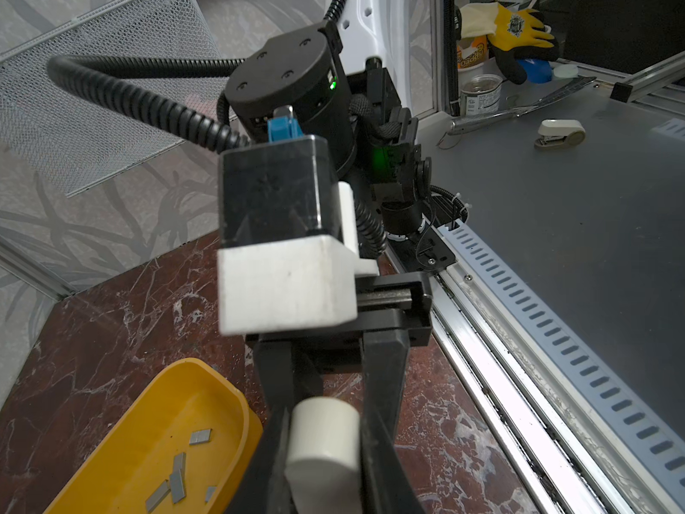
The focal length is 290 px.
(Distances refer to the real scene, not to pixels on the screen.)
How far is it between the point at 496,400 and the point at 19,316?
904mm

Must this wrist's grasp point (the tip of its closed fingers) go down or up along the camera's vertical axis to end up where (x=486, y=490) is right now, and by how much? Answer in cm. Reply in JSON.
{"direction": "down", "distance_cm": 14.5}

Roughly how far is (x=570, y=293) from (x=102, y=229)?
0.88m

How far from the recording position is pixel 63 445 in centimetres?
39.9

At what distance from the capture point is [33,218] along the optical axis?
0.58 metres

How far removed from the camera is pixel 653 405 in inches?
10.83

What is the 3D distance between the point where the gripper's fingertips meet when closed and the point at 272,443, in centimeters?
2.3

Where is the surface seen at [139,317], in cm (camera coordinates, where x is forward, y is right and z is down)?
(53.0, -38.8, 10.7)

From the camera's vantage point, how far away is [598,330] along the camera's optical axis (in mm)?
324

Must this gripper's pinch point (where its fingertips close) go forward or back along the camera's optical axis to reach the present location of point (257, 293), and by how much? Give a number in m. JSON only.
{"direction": "back", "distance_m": 0.026}

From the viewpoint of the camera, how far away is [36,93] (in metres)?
0.45

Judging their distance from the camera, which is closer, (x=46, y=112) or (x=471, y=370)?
(x=471, y=370)

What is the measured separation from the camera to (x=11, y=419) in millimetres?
452

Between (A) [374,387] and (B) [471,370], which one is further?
(B) [471,370]

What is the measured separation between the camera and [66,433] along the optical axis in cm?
41.0

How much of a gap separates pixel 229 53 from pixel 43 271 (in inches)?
25.07

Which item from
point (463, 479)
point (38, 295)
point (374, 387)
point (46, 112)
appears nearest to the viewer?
point (374, 387)

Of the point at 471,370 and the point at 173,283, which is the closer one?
the point at 471,370

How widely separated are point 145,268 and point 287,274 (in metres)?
0.70

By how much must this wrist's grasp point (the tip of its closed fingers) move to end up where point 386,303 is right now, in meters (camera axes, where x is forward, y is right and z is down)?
(0.050, 0.027, -0.029)

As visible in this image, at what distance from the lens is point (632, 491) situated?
0.804ft

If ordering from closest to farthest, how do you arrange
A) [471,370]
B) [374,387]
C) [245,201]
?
[245,201] → [374,387] → [471,370]

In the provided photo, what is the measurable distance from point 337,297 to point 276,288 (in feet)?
0.05

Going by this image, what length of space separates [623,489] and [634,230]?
11.32 inches

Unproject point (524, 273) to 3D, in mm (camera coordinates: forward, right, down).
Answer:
(389, 236, 21)

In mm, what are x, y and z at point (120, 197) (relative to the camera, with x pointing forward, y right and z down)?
(614, -493, -123)

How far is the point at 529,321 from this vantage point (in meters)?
0.35
